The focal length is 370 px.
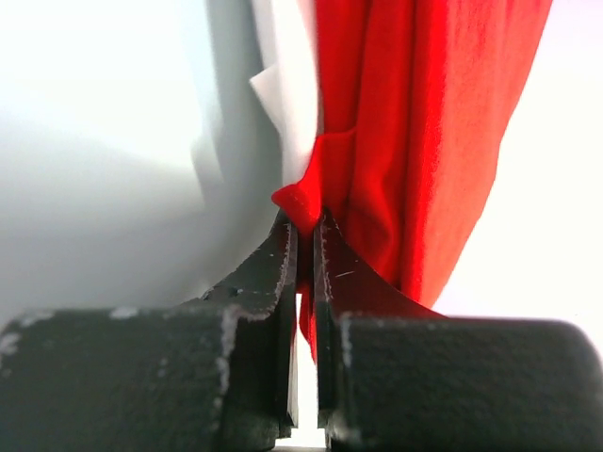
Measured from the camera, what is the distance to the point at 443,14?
11.7cm

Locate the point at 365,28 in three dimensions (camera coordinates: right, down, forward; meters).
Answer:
(0.021, -0.071, 0.127)

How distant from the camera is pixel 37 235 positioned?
0.10 meters

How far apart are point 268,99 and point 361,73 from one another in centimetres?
3.6

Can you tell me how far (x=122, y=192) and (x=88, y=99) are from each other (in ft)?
0.10

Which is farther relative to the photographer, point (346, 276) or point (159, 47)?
point (159, 47)

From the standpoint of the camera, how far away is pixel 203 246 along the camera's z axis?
15.4cm

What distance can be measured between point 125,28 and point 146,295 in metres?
0.09

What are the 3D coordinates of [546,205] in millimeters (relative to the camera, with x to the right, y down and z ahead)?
(258, -27, 385)

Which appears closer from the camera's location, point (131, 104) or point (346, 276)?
point (346, 276)

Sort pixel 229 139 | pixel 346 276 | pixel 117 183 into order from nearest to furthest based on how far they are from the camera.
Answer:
pixel 346 276, pixel 117 183, pixel 229 139

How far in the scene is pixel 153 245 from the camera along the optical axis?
130 mm

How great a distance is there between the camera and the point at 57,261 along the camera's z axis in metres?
0.10

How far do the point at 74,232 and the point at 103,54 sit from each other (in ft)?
0.18

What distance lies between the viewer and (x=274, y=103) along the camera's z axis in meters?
0.14

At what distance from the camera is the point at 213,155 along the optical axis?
0.16 m

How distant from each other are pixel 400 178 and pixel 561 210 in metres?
0.35

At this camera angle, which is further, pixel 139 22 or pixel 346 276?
pixel 139 22

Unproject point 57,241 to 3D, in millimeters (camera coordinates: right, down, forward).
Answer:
(-68, 3, 100)

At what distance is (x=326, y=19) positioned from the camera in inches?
5.03

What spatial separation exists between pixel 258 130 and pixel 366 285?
0.341 feet

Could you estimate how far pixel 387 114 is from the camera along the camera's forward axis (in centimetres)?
12.4

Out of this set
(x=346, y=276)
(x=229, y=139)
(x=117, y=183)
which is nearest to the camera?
(x=346, y=276)
